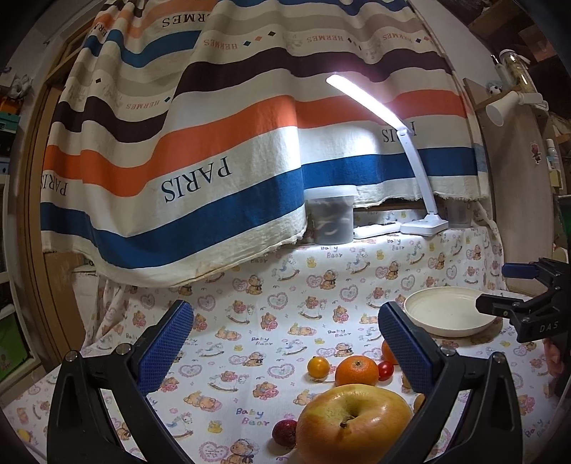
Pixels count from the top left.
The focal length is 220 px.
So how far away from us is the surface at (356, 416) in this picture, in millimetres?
Around 109 mm.
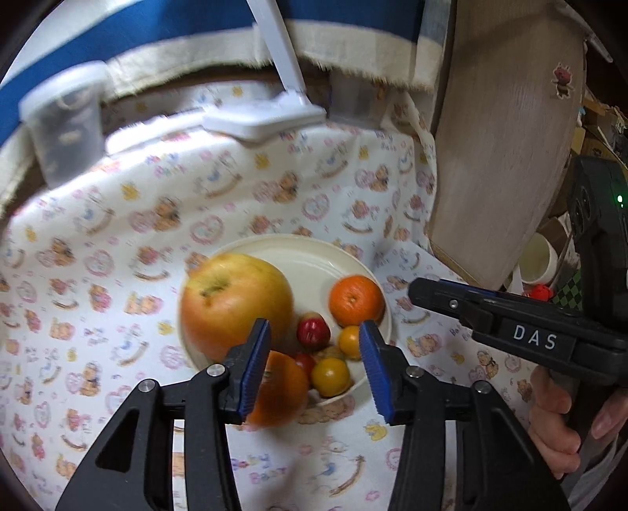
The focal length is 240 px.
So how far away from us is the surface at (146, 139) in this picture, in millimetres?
Around 177 mm.
